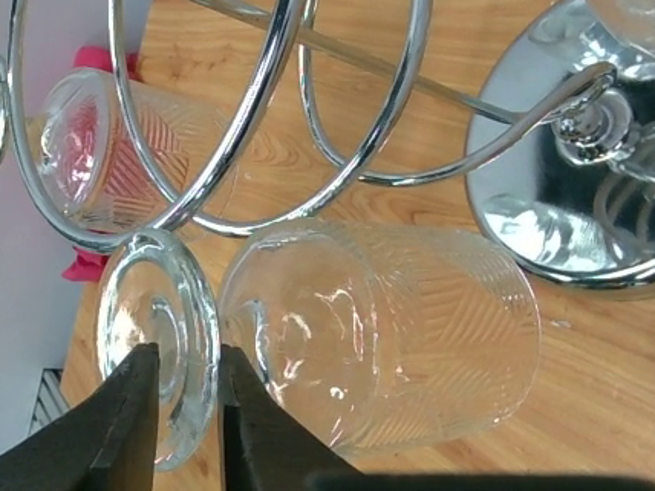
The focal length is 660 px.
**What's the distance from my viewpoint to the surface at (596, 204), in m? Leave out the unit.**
0.308

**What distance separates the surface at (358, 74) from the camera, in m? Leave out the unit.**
0.462

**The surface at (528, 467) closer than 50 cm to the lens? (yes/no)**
Yes

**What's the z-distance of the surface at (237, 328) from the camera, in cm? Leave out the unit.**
16.5

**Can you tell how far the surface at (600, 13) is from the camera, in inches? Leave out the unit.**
8.3

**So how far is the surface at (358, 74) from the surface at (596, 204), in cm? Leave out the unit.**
20.6

